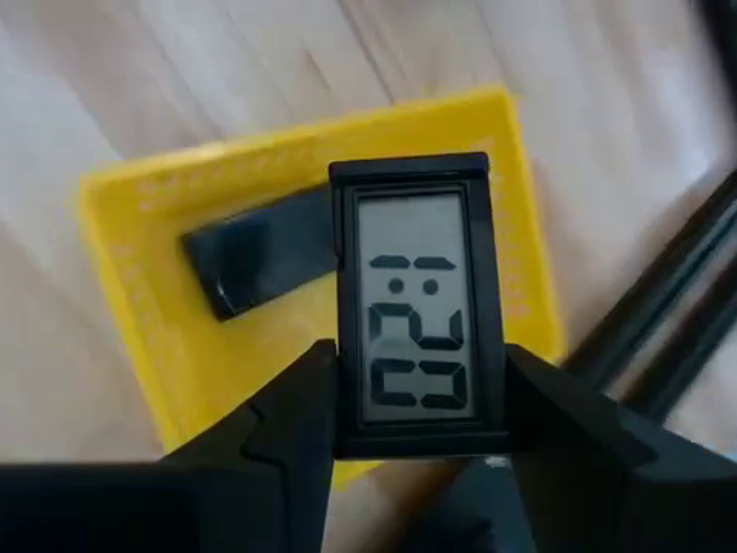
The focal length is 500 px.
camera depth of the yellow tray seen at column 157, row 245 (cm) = 17.4
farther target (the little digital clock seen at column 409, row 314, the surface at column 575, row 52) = surface at column 575, row 52
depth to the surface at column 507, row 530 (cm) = 24.8
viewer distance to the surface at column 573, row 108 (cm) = 28.9
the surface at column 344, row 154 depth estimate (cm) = 18.2
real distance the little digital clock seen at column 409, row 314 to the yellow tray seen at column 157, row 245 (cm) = 11.4
